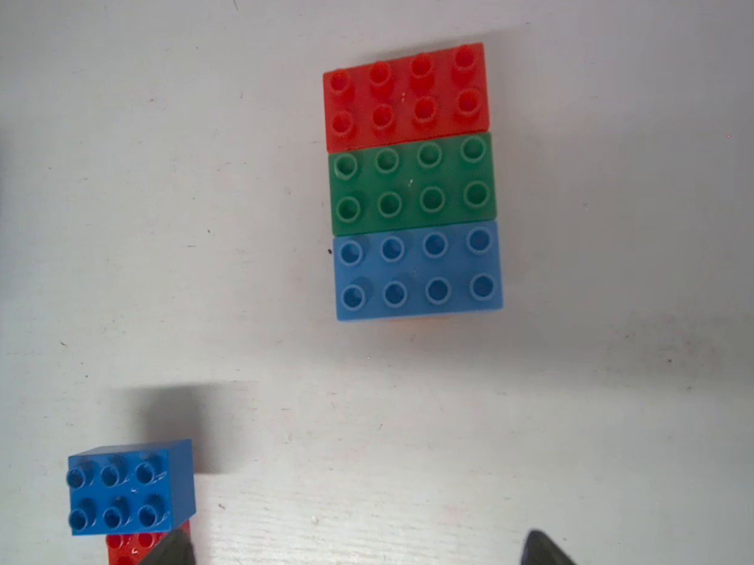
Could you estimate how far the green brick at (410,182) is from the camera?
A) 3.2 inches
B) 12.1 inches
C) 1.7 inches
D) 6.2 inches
D)
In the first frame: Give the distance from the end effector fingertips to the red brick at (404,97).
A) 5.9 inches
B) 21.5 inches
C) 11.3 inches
A)
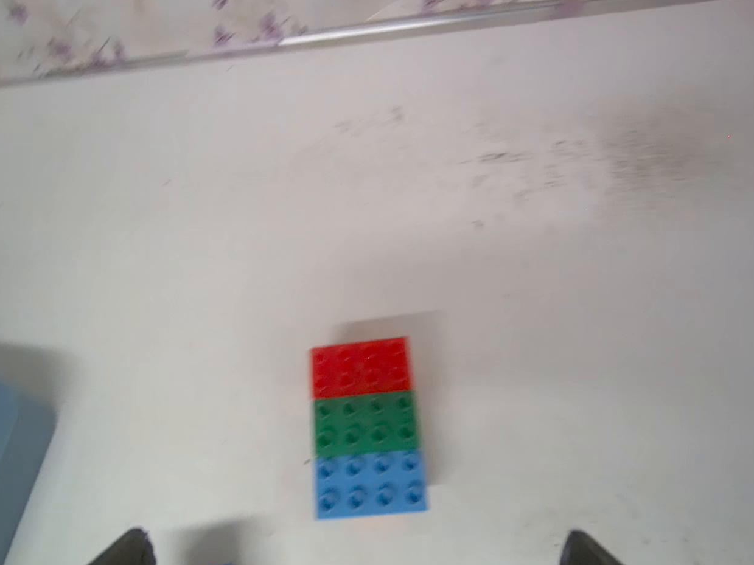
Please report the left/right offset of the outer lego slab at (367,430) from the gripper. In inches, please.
Right: 0.4 inches
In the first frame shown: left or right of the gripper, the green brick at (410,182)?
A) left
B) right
B)
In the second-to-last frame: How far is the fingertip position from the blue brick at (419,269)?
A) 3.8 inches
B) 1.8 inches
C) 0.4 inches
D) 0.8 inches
A)
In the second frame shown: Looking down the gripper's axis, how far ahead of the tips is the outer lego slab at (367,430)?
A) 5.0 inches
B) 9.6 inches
A)
